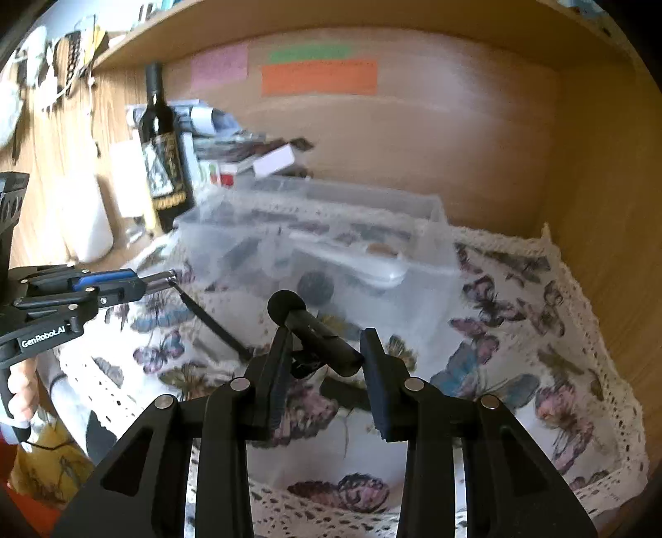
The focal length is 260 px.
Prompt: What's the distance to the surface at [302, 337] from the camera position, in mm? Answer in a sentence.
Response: From the lens, the surface at [302, 337] is about 121 mm away.

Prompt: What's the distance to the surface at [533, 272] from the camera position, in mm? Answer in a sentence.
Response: Looking through the camera, the surface at [533, 272] is about 274 mm away.

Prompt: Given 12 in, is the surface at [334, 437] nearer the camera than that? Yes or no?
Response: yes

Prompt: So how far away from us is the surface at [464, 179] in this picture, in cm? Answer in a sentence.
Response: The range from the camera to the surface at [464, 179] is 36.0 cm.

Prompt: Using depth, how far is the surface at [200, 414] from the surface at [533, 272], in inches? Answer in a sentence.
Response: From the surface at [200, 414] to the surface at [533, 272] it is 15.6 in.

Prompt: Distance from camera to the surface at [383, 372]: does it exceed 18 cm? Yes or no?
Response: no

